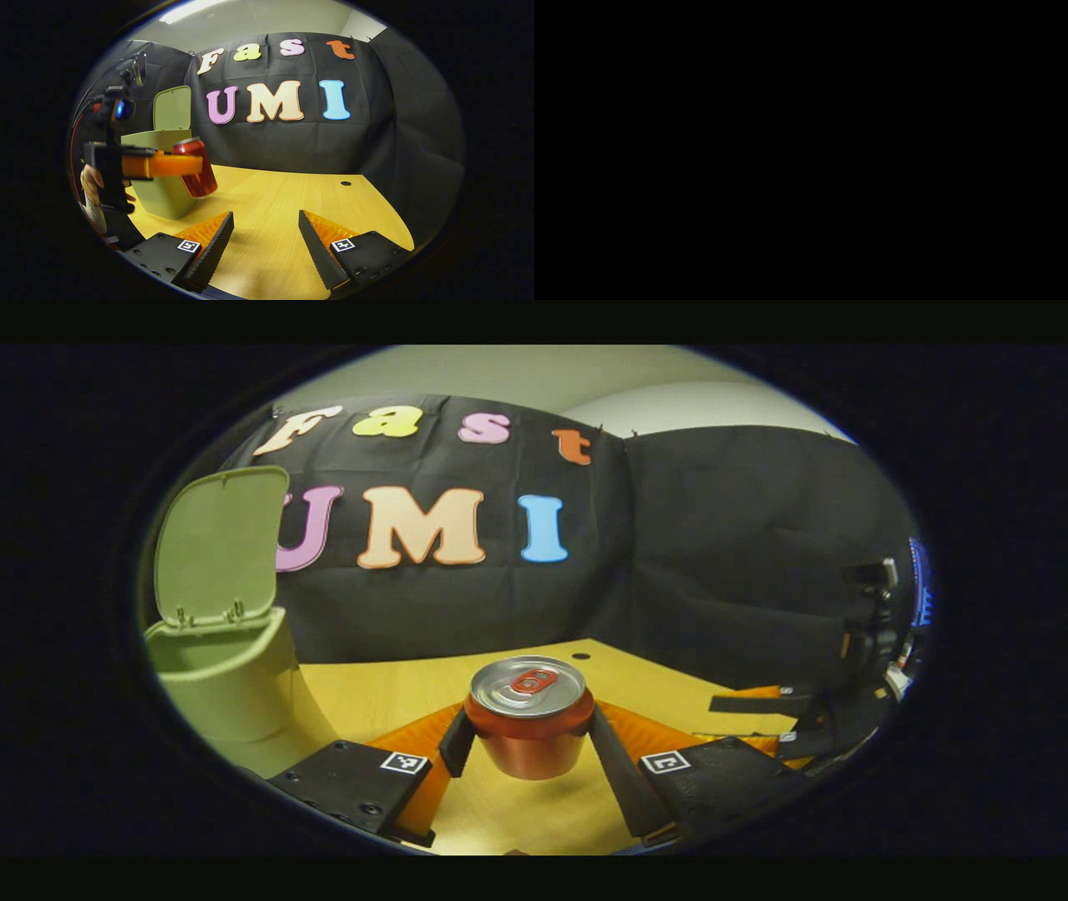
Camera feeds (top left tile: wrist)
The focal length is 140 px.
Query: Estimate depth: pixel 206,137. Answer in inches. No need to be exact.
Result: 41 inches, roughly.
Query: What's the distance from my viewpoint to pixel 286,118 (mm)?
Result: Maybe 767 millimetres.
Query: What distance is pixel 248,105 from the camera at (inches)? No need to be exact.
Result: It's 33 inches away.
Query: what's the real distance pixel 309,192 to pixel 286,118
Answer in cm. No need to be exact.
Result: Estimated: 51 centimetres.
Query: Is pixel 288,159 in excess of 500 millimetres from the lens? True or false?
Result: True
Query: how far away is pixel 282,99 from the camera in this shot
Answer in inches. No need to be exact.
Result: It's 29 inches away.
